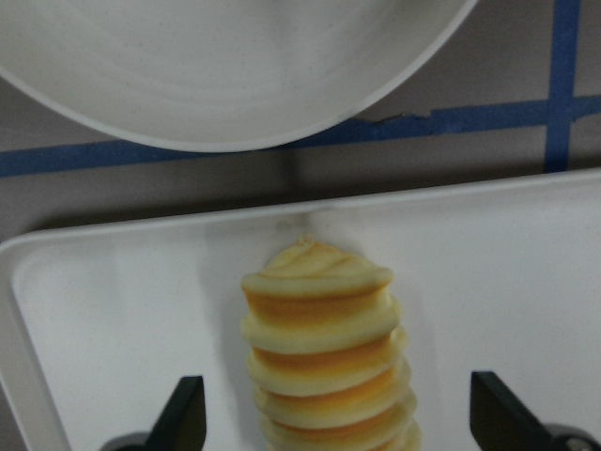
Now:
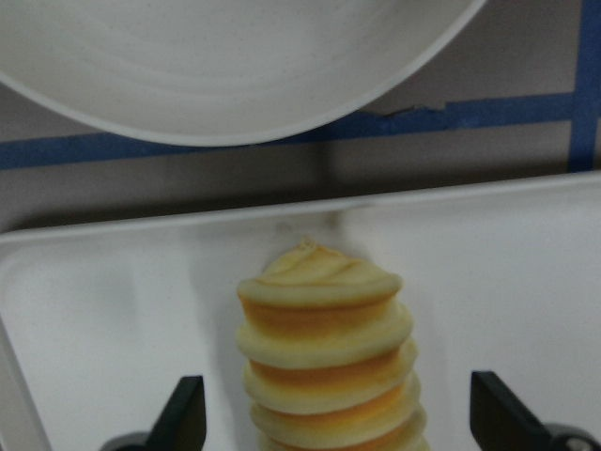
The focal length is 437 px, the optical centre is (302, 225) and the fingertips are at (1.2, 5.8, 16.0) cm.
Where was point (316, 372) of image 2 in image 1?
[314, 357]
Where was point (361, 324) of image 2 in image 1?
[354, 313]
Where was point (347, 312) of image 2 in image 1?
[342, 302]
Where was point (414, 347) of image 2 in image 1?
[404, 334]
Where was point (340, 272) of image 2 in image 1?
[335, 265]
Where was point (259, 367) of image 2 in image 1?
[262, 354]
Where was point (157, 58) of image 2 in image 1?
[168, 72]
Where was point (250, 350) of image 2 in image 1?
[253, 338]
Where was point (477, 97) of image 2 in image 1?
[459, 104]
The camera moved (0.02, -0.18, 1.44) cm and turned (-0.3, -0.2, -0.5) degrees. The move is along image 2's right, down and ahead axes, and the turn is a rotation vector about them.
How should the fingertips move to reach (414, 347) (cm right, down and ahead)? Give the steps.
In image 1: (404, 334)
Lens distortion: small
Without the rotation = (404, 334) rotated by (0.3, 0.2, 0.5) degrees = (405, 333)
Shift in y = 333 - 347 = -14 px
Pixels from centre = 333 - 225 = 108 px
Depth = (focal length * move down - pixels from centre * move ahead) / shift = (437 * (-0.18) - 108 * 1.44) / (-14) = (-78.66 - 155.52) / (-14) = -234.18 / (-14) = 16.7 cm
Right of the camera = (x - centre x) * depth / focal length = (414 - 302) * 16.7 / 437 = 4.3 cm
Down from the camera = (y - centre y) * depth / focal length = (347 - 225) * 16.7 / 437 = 4.7 cm
From the fingertips = (right, down, depth) - fingertips = (4.3, 4.7, 16.7) - (1.2, 5.8, 16.0) = (3.1, -1.1, 0.7) cm
Between the fingers? maybe
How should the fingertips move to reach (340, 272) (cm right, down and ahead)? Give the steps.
In image 1: (335, 265)
Lens distortion: small
Without the rotation = (335, 265) rotated by (0.3, 0.2, 0.5) degrees = (336, 263)
Shift in y = 263 - 272 = -9 px, too small to triangulate
Depth by eye: about 14.7 cm
Right of the camera = (x - centre x) * depth / focal length = (340 - 302) * 14.7 / 437 = 1.3 cm
Down from the camera = (y - centre y) * depth / focal length = (272 - 225) * 14.7 / 437 = 1.6 cm
From the fingertips = (right, down, depth) - fingertips = (1.3, 1.6, 14.7) - (1.2, 5.8, 16.0) = (0.1, -4.2, -1.3) cm
Between the fingers? no
